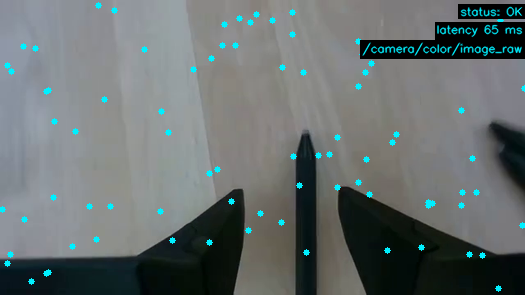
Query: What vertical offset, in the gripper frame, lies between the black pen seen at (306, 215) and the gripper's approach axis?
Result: Around 1.8 centimeters down, I think.
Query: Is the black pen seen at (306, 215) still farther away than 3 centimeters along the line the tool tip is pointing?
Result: no
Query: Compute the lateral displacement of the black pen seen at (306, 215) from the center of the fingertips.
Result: Estimate: 1.0 centimeters to the right.
